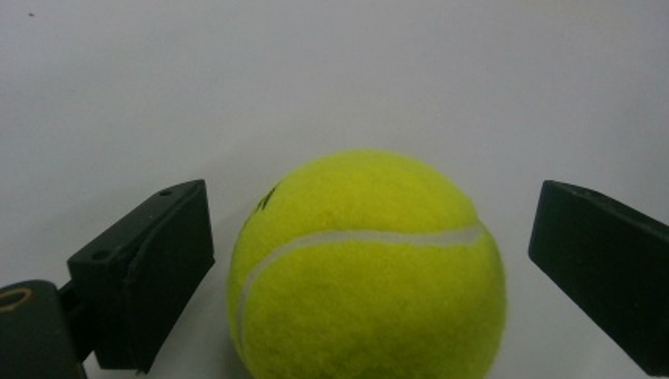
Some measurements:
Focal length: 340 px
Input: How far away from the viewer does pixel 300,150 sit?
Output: about 13.5 cm
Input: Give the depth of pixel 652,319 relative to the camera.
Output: about 6.7 cm
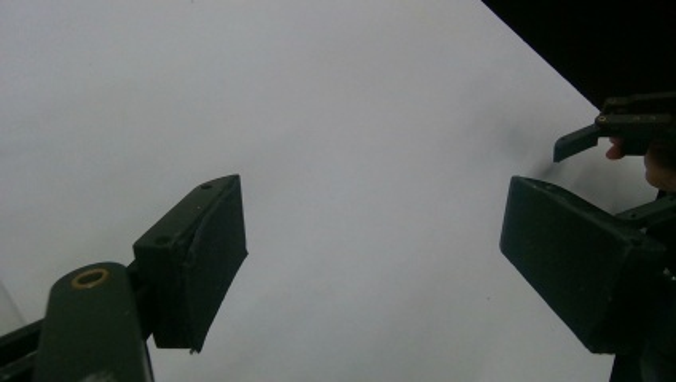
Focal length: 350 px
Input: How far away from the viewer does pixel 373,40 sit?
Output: about 34.4 cm
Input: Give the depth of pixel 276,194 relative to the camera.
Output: about 23.4 cm
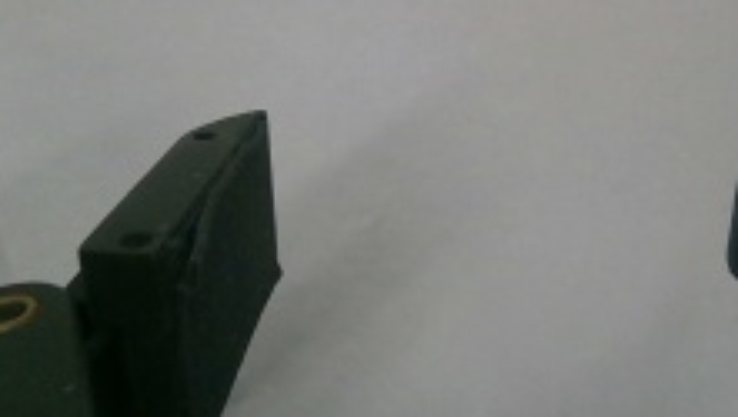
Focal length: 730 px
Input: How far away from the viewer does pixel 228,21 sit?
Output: about 17.0 cm
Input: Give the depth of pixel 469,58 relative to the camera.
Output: about 18.2 cm
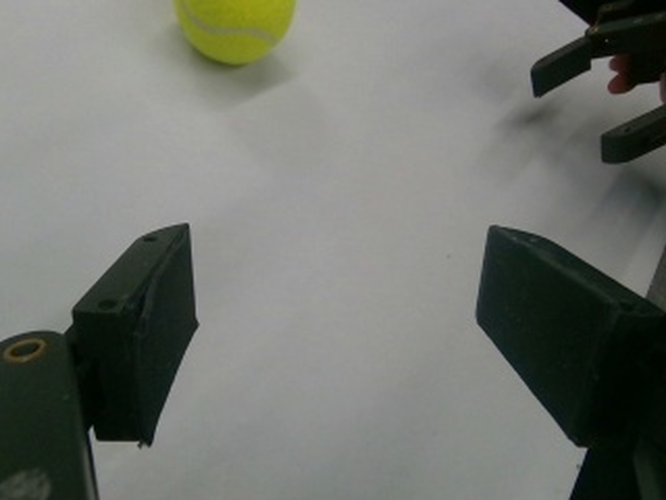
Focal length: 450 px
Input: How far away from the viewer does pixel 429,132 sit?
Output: about 30.7 cm
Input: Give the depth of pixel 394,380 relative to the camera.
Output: about 21.6 cm
